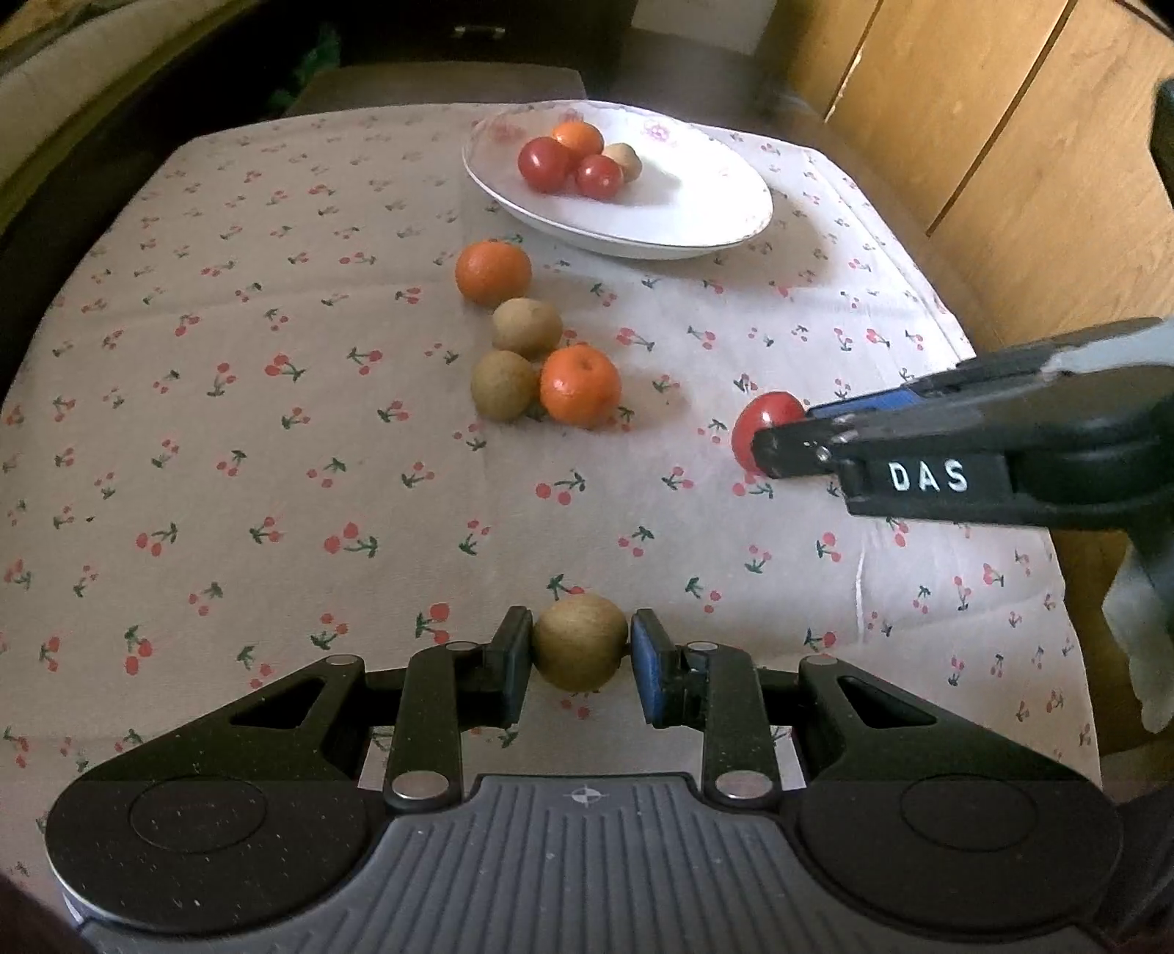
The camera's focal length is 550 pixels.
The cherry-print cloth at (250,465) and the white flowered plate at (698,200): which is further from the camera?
The white flowered plate
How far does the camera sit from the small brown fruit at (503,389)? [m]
0.206 metres
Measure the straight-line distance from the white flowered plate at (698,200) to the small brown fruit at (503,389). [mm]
216 millimetres
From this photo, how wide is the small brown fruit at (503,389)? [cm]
2.6 centimetres
